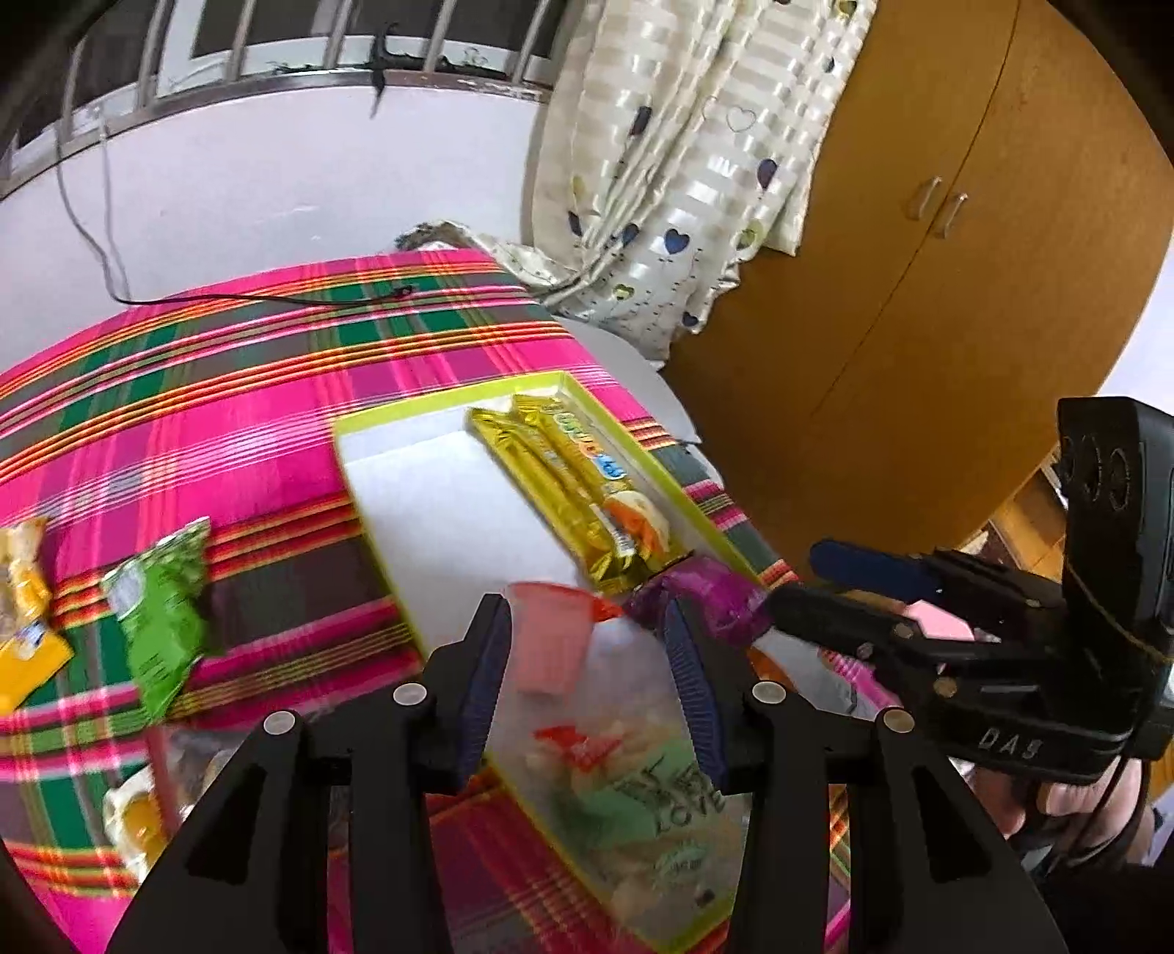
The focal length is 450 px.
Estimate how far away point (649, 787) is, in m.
0.121
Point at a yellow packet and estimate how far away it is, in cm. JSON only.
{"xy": [605, 551], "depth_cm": 21.4}
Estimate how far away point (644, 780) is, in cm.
12.1
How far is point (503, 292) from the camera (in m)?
0.418
